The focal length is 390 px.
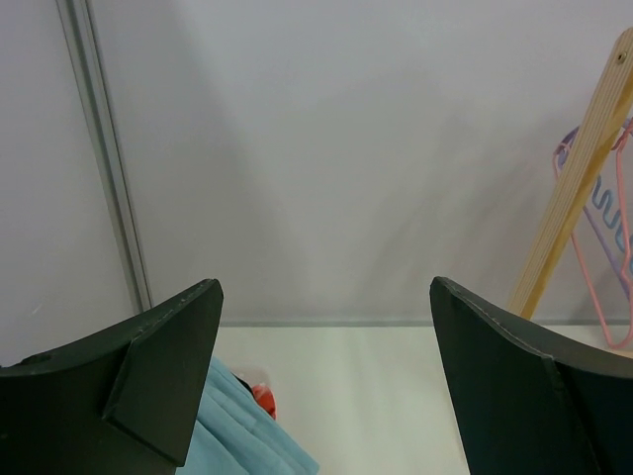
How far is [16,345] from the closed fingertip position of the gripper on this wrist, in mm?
429

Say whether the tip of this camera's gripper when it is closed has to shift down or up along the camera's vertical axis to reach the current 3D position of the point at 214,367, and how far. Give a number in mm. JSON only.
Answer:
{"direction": "down", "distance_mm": 133}

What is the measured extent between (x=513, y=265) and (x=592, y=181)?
1.326 feet

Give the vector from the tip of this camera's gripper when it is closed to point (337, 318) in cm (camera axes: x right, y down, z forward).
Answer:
(3.4, 15.3, 68.4)

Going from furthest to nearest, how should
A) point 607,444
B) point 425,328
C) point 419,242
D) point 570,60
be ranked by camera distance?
point 425,328
point 419,242
point 570,60
point 607,444

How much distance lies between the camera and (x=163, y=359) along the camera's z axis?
0.321 ft

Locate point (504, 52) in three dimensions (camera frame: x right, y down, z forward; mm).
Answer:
(275, -278, 574)

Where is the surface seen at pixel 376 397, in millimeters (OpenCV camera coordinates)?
(96, 279, 674)

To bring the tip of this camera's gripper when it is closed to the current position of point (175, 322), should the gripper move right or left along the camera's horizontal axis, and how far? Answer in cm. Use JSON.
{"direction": "left", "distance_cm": 4.1}

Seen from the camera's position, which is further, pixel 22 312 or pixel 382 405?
pixel 382 405

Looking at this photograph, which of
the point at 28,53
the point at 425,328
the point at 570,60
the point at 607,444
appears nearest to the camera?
the point at 607,444

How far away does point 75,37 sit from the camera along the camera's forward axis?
49.1 centimetres

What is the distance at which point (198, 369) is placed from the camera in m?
0.123

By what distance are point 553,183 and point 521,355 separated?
0.742 metres

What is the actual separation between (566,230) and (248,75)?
47.3 centimetres

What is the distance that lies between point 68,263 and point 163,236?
19.7 centimetres

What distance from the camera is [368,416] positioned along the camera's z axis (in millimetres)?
641

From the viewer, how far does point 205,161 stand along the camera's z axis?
0.627 metres

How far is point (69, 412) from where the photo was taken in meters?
0.063

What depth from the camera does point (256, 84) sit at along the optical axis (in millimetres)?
570

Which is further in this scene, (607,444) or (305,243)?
(305,243)

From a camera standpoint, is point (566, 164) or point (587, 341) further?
point (587, 341)

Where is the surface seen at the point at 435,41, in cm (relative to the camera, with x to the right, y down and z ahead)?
(16.6, -28.7, 55.7)

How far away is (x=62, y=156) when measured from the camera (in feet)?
1.594

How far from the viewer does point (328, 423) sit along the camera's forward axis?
0.626m

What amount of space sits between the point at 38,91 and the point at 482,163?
2.124 feet

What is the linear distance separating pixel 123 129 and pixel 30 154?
18.2 cm
